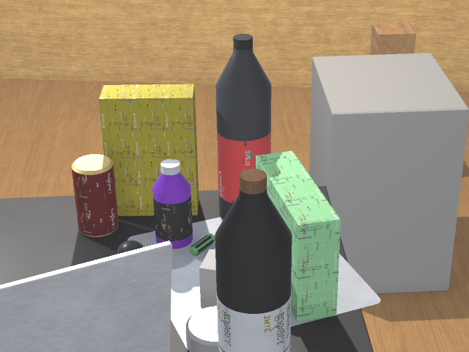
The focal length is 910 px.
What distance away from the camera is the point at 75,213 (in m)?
1.547

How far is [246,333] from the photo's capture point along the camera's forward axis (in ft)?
3.446

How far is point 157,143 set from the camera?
57.86 inches

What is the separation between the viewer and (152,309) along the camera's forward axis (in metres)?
1.103

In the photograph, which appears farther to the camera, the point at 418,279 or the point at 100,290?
the point at 418,279

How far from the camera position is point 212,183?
3579 millimetres

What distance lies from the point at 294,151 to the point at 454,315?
3.993ft

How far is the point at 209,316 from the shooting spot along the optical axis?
48.41 inches

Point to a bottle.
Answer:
(172, 206)

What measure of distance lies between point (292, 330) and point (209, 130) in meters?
2.792

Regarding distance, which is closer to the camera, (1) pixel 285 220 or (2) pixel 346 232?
(1) pixel 285 220

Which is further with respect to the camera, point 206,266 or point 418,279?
point 418,279

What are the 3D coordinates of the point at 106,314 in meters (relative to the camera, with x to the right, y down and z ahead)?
(-0.151, 0.164, 1.075)

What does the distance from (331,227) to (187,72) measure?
331.4 centimetres

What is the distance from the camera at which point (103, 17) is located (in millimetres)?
4366

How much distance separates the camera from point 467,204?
340.8 centimetres

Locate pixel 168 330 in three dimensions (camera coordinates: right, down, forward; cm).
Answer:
(-8.3, 19.3, 113.9)

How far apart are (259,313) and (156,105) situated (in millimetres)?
506

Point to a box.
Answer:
(148, 140)
